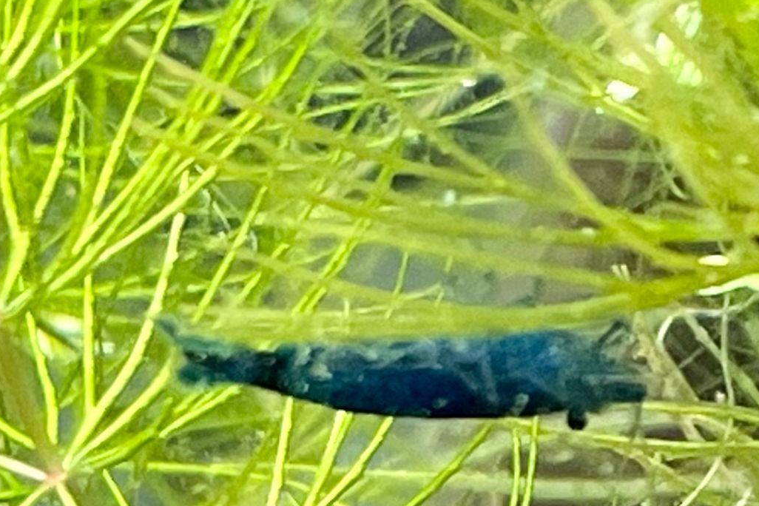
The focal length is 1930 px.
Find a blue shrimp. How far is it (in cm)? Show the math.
Pixel: (431, 375)
Endpoints: (186, 366), (640, 379)
Span in the image = sqrt((640 - 186)**2 + (379 - 366)**2) = 454 px
Actual span ~ 2.3 cm
Depth = focal length * actual span / span in the image = 1930 * 2.3 / 454 = 9.8 cm
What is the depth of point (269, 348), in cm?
9.7
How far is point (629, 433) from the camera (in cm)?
11.9
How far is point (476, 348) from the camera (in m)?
0.097
